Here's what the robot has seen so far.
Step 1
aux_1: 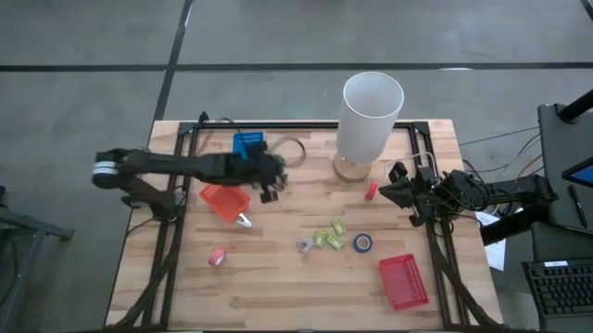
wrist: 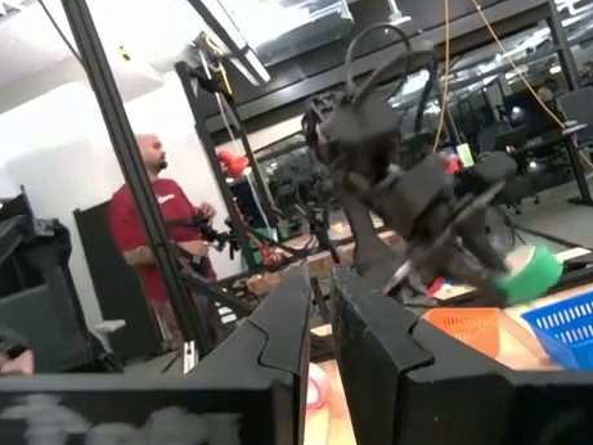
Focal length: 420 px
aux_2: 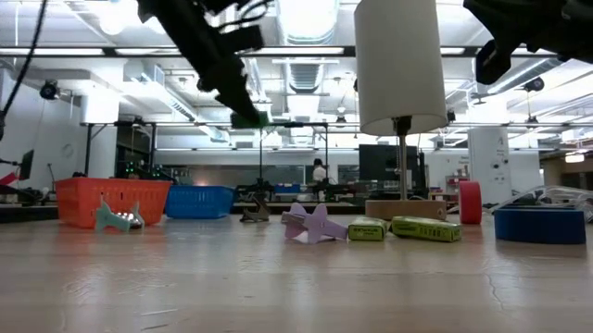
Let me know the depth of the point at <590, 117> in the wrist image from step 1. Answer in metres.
approx. 4.08 m
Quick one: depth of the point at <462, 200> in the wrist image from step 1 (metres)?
approx. 0.40 m
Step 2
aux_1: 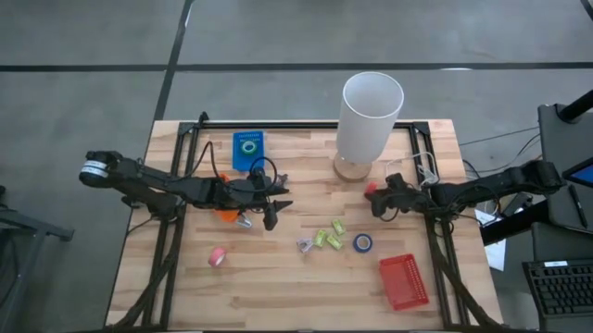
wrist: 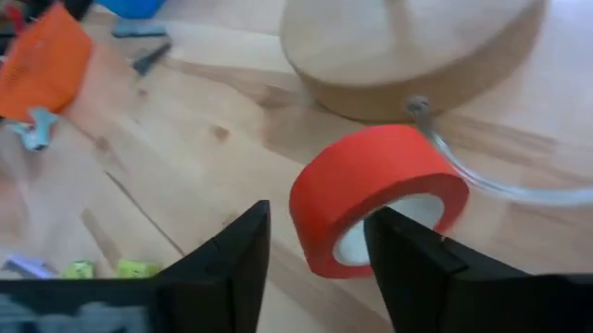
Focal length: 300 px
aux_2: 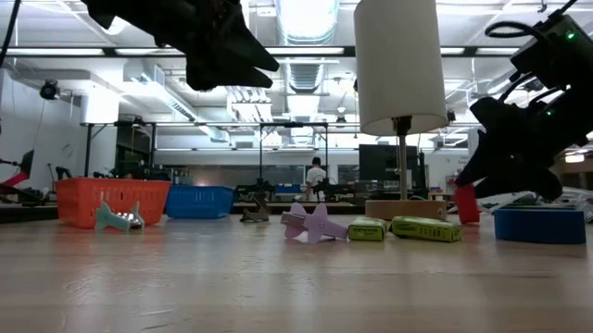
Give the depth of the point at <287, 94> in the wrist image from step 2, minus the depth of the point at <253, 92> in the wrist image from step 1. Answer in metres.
-4.24 m
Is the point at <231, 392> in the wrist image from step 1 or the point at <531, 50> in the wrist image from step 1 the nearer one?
the point at <231, 392> in the wrist image from step 1
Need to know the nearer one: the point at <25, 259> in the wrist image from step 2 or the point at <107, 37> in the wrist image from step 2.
the point at <25, 259> in the wrist image from step 2
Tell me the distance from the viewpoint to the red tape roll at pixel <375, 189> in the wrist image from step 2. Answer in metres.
approx. 0.09 m
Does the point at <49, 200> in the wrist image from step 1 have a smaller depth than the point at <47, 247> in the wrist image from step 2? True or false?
false
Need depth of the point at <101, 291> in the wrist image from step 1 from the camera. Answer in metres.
approx. 3.52 m
